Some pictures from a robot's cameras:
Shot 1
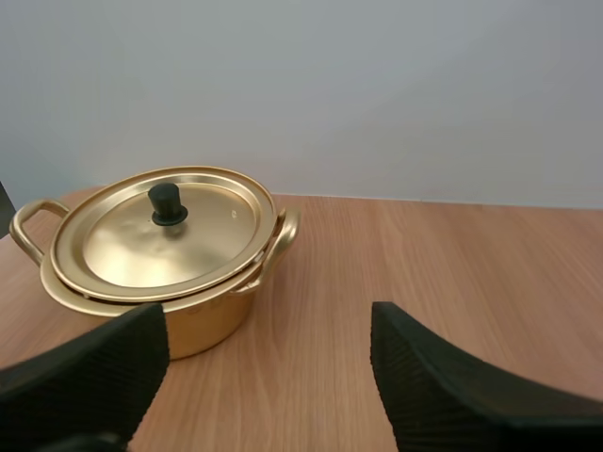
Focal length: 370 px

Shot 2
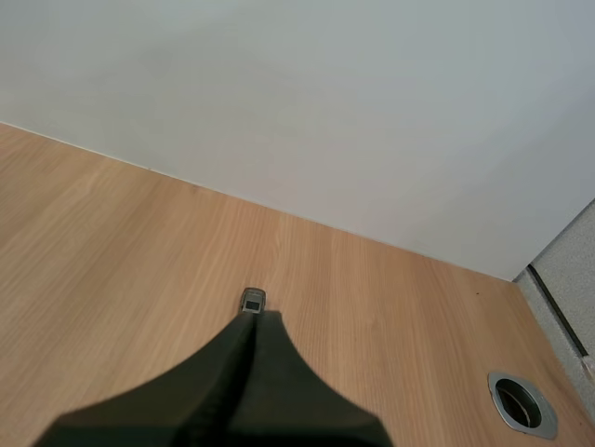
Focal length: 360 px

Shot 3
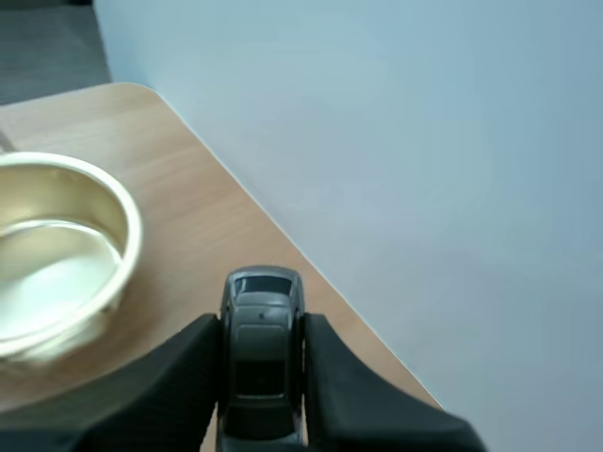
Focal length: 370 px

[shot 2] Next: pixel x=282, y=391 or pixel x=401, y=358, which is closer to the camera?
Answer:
Pixel x=282, y=391.
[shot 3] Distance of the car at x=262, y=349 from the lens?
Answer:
About 0.104 m.
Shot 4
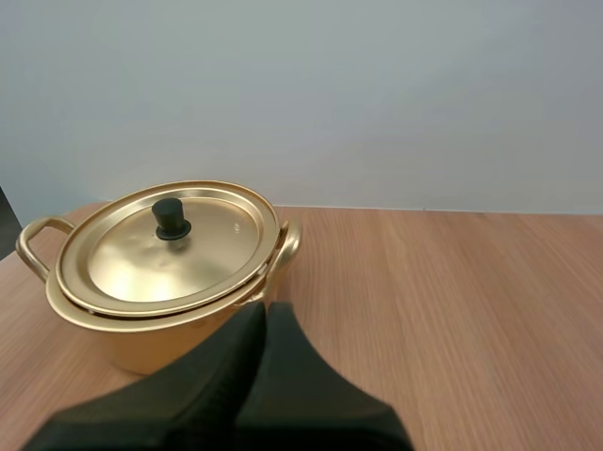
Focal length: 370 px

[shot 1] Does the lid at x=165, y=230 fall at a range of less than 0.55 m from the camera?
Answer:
Yep.
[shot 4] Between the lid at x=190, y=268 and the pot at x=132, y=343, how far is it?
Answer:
About 0.059 m.
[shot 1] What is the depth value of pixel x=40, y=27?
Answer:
About 0.395 m.
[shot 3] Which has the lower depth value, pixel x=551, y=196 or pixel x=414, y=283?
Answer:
Pixel x=551, y=196.
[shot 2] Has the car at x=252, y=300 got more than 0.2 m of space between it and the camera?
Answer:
Yep.
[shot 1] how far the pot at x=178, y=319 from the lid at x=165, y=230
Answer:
About 0.070 m.
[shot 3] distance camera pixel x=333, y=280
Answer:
About 0.363 m.
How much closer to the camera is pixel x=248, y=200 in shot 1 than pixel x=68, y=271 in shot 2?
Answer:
0.055 m.
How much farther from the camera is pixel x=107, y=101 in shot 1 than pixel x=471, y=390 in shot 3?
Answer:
0.152 m.
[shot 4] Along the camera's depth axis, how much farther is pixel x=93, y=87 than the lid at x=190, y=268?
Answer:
About 0.173 m.
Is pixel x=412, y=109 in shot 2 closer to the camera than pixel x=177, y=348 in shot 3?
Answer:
Nope.
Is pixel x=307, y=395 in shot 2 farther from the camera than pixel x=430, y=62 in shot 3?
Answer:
Nope.
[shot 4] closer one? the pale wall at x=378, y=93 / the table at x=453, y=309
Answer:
The table.
